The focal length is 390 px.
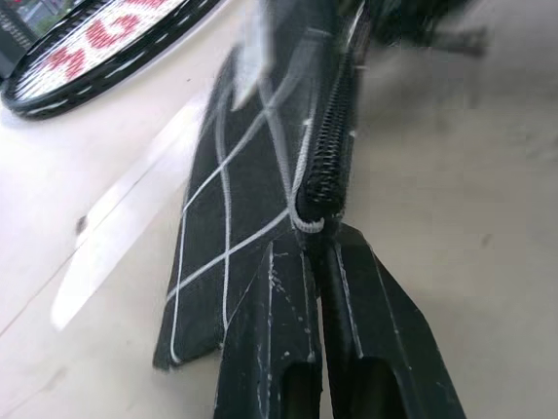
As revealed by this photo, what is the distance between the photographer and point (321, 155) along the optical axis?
0.079 meters

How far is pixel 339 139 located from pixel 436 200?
78mm

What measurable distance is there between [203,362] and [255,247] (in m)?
0.050

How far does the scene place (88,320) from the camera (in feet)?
0.588

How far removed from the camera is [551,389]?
0.311 ft

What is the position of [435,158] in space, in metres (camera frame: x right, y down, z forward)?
(0.063, -0.021, 0.156)

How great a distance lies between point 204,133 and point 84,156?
0.140m

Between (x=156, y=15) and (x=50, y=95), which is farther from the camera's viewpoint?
(x=156, y=15)

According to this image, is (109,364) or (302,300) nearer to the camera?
(302,300)

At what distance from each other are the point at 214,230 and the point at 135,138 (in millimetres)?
153

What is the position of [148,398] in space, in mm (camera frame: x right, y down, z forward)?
(-49, 70, 140)

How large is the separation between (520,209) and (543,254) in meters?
0.019

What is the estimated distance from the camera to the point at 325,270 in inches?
2.85

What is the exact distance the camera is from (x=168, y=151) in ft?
0.813

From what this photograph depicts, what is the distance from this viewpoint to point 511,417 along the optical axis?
0.095m

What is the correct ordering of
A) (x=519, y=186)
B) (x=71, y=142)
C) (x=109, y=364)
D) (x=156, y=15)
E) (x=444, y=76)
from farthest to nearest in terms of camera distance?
(x=156, y=15) > (x=71, y=142) > (x=444, y=76) > (x=109, y=364) > (x=519, y=186)

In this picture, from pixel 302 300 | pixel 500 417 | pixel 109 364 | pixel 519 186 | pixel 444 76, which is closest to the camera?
pixel 302 300

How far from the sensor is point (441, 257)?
128 millimetres

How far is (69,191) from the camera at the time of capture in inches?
10.43

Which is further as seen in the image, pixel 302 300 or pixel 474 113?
pixel 474 113

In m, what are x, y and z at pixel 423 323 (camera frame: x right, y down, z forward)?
(0.024, 0.019, 0.063)

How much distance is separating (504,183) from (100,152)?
258 millimetres

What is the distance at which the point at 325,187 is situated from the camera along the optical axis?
0.248 ft
